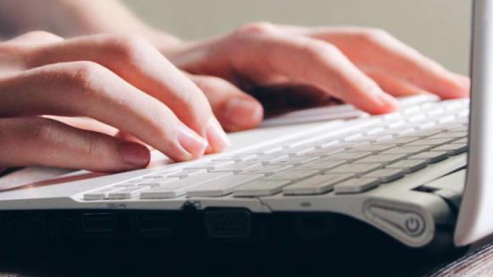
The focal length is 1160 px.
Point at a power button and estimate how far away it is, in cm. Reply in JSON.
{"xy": [401, 219], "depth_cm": 44.6}
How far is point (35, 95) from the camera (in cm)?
64.4
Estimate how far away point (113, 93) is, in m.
0.63
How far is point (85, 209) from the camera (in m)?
0.53
